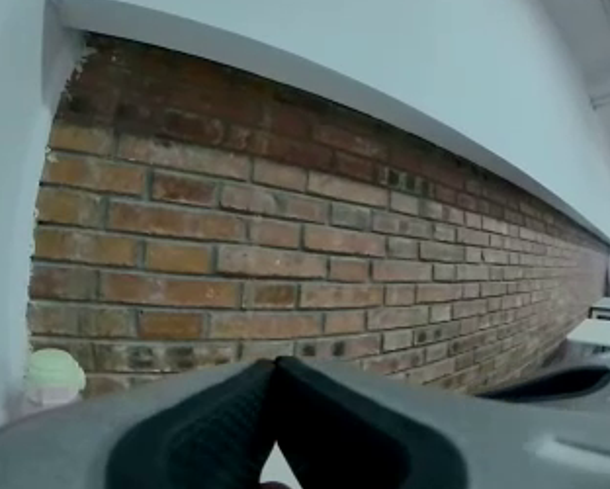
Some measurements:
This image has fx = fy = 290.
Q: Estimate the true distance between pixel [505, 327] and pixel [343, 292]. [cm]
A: It comes to 90.0 cm.
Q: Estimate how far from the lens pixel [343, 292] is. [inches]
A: It's 25.5 in away.
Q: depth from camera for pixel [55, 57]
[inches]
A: About 12.1 in.
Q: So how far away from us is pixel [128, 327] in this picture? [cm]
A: The depth is 42.5 cm.
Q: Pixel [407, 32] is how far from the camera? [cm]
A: It's roughly 54.9 cm from the lens.
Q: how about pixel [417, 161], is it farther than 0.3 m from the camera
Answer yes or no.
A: Yes
